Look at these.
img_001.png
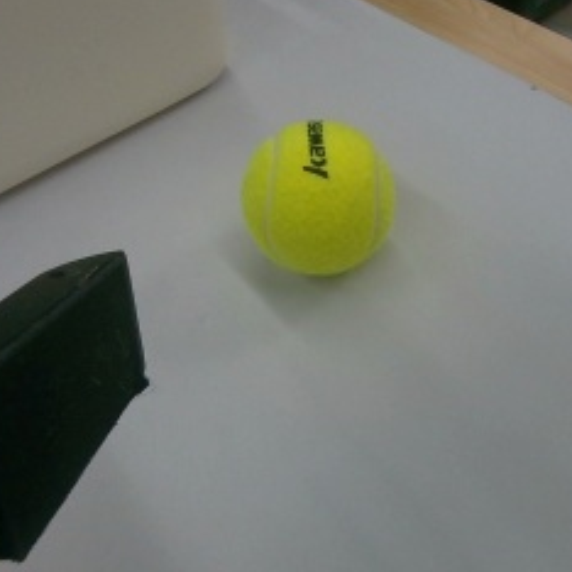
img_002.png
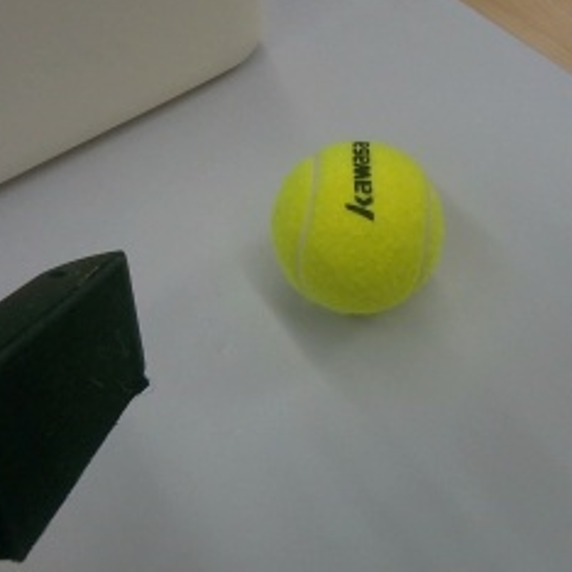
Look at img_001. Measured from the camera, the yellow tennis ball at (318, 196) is 0.20 m away.
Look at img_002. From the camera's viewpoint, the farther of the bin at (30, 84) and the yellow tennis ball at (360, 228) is the bin.
